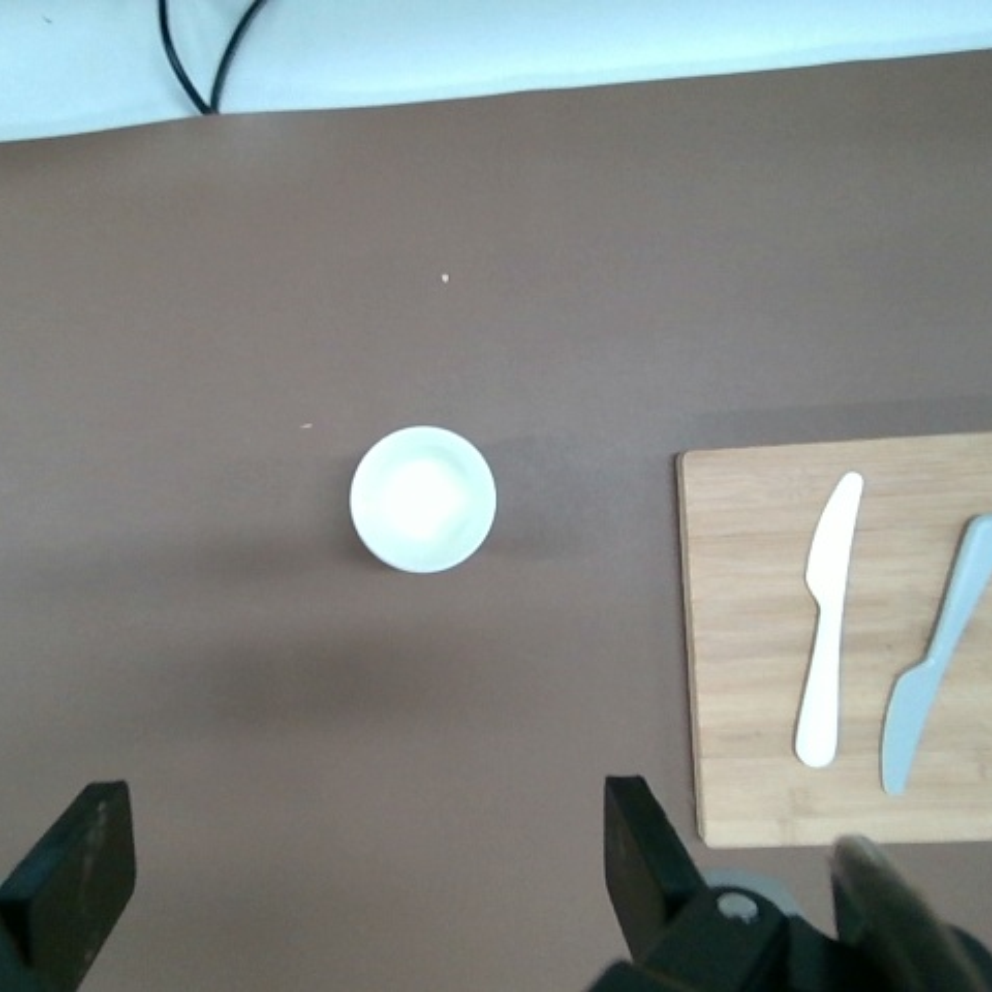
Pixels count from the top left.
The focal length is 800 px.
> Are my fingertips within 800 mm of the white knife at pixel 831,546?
Yes
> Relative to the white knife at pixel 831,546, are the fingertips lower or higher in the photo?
Lower
